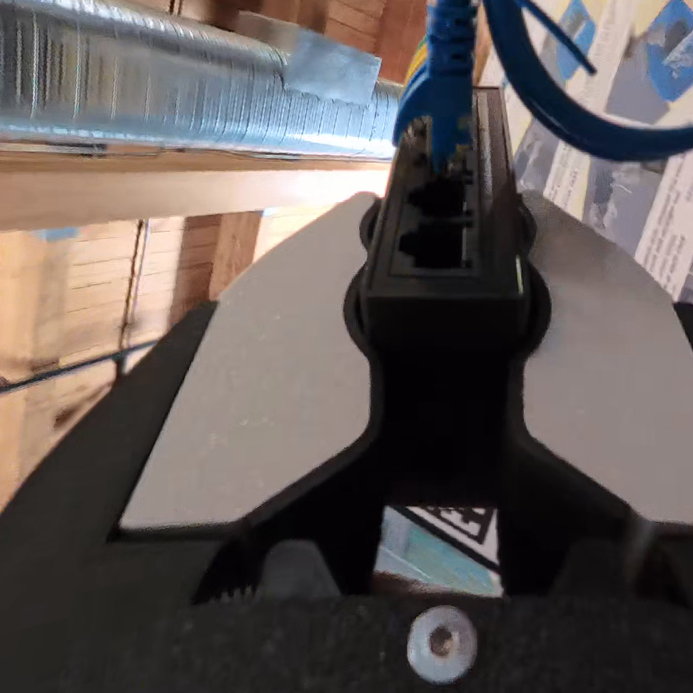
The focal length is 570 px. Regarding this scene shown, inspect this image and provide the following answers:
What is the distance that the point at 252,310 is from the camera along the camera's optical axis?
9.6 centimetres

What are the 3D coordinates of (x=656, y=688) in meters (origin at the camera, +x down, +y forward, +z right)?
(0.027, 0.048, 0.025)

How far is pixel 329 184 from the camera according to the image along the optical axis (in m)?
3.51

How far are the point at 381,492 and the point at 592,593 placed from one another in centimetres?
3.1

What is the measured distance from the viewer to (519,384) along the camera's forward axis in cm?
7.7

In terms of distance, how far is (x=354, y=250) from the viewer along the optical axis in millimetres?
105

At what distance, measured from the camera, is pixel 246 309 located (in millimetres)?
96

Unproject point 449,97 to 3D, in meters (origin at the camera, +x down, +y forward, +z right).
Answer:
(-0.042, 0.090, 0.018)

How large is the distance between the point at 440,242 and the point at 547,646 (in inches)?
2.20

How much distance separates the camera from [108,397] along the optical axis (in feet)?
0.28

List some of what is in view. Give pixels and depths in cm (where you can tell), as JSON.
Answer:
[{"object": "blue ethernet cord", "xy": [438, 78]}, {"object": "black switch", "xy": [446, 253], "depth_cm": 8.8}]

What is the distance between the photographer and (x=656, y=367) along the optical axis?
0.249 feet

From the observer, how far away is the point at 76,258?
311.5 centimetres
